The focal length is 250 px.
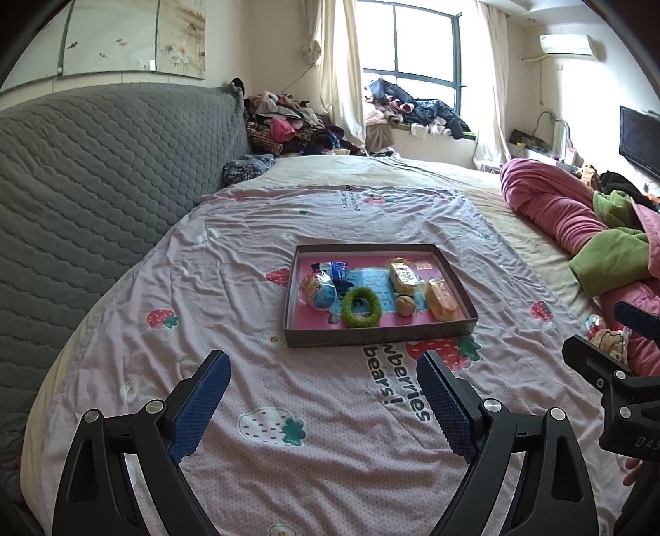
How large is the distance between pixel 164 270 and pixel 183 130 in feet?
2.332

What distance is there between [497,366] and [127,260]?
0.863 meters

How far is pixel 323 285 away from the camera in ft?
1.280

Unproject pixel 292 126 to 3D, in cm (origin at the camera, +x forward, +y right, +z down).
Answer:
(163.5, -25.2, -116.6)

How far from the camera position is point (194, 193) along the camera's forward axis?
2.959 feet

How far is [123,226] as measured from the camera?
533 millimetres

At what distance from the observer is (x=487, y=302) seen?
16.34 inches

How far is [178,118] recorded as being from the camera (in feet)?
2.481

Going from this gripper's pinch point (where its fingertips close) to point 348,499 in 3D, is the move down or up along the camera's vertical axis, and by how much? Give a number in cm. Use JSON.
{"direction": "down", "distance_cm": 17.9}

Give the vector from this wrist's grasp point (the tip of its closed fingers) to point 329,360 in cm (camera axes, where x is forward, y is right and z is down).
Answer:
(21.3, 0.5, 7.4)

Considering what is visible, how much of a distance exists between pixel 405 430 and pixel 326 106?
2.638 metres

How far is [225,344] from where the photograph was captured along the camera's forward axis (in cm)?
35.5

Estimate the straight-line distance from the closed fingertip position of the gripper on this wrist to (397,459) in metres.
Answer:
0.190

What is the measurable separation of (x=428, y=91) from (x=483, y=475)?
379.3 centimetres

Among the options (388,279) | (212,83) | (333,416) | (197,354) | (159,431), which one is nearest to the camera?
(159,431)

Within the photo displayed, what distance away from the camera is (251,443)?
0.233 metres

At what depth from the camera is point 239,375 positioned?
311 mm

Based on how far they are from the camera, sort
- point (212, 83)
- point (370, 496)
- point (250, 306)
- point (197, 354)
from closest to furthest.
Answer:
point (370, 496) < point (197, 354) < point (250, 306) < point (212, 83)

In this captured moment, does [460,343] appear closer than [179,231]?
Yes

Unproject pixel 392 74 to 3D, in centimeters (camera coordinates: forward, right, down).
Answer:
(239.7, 86.0, -269.8)

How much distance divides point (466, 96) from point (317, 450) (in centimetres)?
388.6

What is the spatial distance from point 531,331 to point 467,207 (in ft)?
1.880

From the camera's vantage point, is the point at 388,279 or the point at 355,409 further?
the point at 388,279

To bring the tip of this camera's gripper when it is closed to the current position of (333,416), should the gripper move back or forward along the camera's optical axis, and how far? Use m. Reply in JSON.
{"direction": "forward", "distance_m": 0.137}

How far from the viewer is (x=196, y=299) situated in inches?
17.15

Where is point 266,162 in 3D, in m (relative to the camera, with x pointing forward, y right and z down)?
(1.297, -0.337, -0.679)

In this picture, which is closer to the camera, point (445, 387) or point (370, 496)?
point (445, 387)
